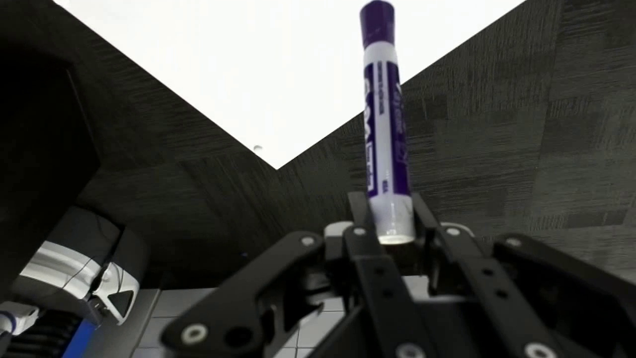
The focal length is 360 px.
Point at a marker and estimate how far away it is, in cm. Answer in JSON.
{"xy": [385, 126], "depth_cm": 16.7}
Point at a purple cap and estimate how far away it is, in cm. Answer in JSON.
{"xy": [385, 34], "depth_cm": 18.6}
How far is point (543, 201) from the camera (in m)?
1.343
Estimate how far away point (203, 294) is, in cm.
191.7
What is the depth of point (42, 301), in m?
1.517
